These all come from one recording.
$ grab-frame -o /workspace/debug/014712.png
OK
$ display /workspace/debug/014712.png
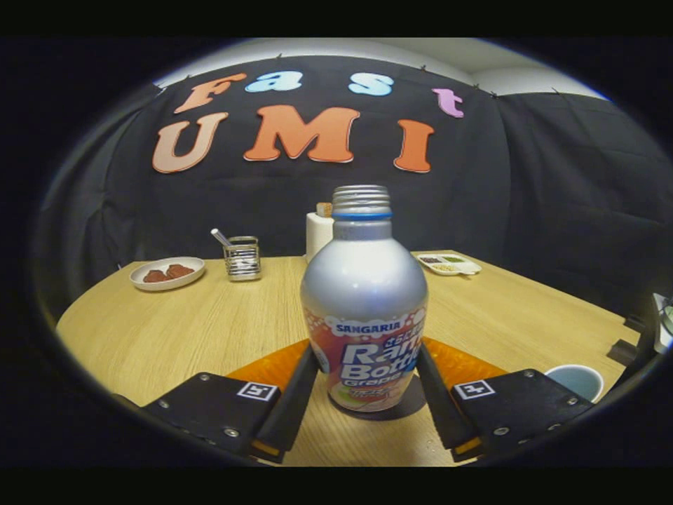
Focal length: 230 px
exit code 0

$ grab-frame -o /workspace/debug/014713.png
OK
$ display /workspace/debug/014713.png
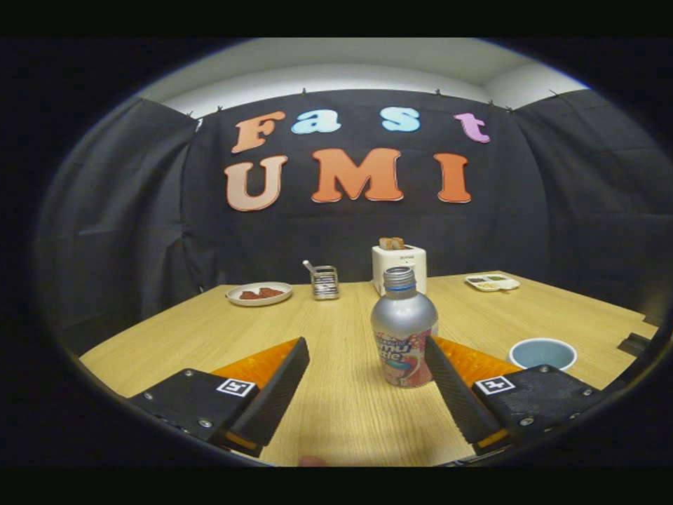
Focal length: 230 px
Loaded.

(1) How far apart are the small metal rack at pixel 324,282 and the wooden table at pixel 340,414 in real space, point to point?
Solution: 46.5 centimetres
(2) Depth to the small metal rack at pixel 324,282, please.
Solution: 63.6 centimetres
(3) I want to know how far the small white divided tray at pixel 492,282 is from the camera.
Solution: 59.6 centimetres
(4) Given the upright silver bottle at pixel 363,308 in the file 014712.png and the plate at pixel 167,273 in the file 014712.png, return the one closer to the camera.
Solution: the upright silver bottle
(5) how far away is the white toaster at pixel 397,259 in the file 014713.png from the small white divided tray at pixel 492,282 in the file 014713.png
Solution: 34.8 centimetres
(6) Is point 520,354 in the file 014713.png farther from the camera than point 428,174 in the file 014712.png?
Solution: no
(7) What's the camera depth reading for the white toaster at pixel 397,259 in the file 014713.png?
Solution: 56.1 centimetres
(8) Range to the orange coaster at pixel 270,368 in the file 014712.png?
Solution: 9.7 centimetres
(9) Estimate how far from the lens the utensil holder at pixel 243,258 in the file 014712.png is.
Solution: 44.6 centimetres
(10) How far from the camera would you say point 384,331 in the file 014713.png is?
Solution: 20.8 centimetres
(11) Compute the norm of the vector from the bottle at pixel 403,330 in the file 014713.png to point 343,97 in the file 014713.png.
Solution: 104.7 centimetres
